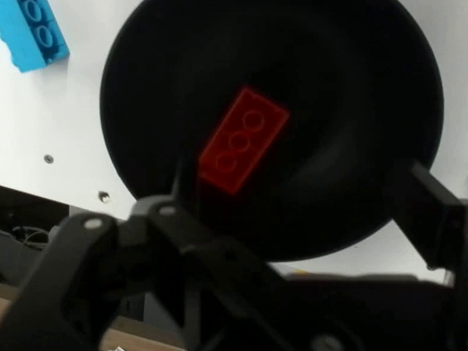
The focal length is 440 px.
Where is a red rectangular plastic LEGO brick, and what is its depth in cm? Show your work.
Pixel: (243, 142)
Opposite edges: (214, 186), (268, 98)
Apparent span = sqrt((268 - 214)^2 + (186 - 98)^2) = 103 px
Physical span: about 6.4 cm
Distance = focal length * physical span / apparent span = 440 * 6.4 / 103 = 27.3 cm
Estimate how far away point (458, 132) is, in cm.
28.6
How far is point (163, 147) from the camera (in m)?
0.276
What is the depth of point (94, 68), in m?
0.294
